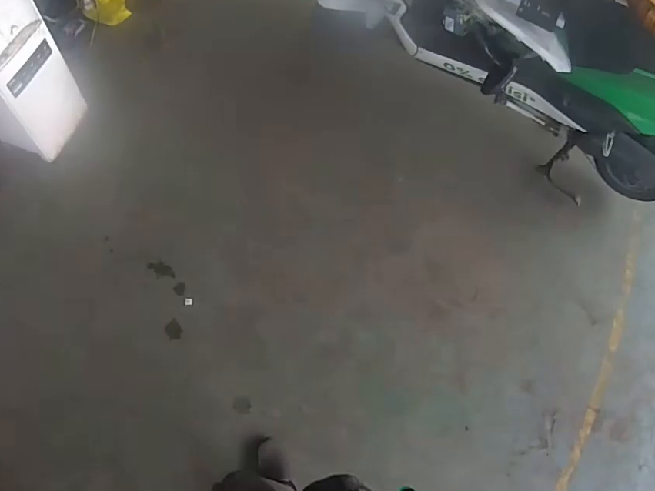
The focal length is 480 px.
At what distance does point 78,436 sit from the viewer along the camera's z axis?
134.2 cm

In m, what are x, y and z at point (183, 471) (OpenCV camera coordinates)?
(-0.427, 0.708, 1.314)

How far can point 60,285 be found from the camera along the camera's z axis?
1.539m

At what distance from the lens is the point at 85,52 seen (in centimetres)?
204.9

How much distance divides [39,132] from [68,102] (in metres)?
0.181

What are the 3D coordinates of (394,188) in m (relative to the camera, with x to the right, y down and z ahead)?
(0.255, -0.212, 1.772)

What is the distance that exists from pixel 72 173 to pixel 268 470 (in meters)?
1.355

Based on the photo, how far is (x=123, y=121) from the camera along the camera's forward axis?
1828mm

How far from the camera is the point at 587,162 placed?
182.3 cm

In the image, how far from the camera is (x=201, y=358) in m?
1.465

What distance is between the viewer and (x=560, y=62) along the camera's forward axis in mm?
1397

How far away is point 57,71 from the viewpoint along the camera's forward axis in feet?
4.850

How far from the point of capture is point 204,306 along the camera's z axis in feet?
4.951

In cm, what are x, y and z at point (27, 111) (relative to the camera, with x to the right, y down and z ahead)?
(-106.7, -50.8, 142.9)
